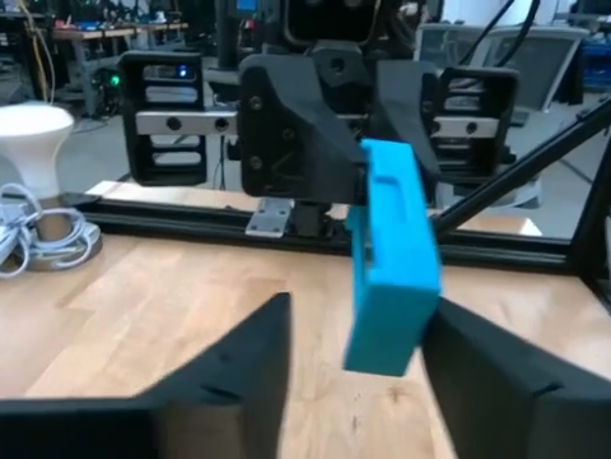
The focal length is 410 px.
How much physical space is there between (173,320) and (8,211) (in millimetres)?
251

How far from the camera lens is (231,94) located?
95.9cm

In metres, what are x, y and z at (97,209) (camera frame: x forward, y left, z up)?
(0.597, 0.299, 0.028)

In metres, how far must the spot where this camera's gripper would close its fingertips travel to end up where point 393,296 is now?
0.02

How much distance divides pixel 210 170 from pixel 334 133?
9.6 cm

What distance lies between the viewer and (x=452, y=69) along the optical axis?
0.21 metres

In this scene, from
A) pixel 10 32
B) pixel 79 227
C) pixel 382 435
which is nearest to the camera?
pixel 382 435

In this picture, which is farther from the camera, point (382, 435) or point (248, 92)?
point (382, 435)

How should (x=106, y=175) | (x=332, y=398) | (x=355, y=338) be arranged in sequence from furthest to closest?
(x=106, y=175), (x=332, y=398), (x=355, y=338)

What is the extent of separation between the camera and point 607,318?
45.1cm

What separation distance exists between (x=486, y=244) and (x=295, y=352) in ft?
1.06

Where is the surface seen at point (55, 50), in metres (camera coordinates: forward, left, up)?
(3.853, 2.319, 1.659)

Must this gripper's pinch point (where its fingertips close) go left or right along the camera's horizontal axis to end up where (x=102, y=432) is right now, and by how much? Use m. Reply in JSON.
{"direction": "left", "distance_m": 0.030}

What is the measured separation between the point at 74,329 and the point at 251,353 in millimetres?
401

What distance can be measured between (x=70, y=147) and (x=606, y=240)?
3.75m

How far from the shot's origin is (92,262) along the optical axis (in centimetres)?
50.5

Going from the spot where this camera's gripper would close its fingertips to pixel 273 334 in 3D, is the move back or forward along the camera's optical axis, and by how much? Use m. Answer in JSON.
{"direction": "back", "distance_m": 0.029}

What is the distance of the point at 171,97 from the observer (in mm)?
192

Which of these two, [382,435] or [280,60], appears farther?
[382,435]

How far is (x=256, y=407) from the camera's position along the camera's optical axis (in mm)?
69

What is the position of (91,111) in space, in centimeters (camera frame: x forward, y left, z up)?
(406.8, 209.9, 115.3)

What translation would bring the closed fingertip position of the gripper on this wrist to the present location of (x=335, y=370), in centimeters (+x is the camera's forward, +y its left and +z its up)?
(26.0, -1.5, -10.7)

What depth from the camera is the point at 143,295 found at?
1.489 feet

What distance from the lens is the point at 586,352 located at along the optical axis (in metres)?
0.40

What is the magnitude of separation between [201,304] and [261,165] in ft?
0.96

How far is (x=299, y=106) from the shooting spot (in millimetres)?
165

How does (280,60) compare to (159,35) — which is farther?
(159,35)
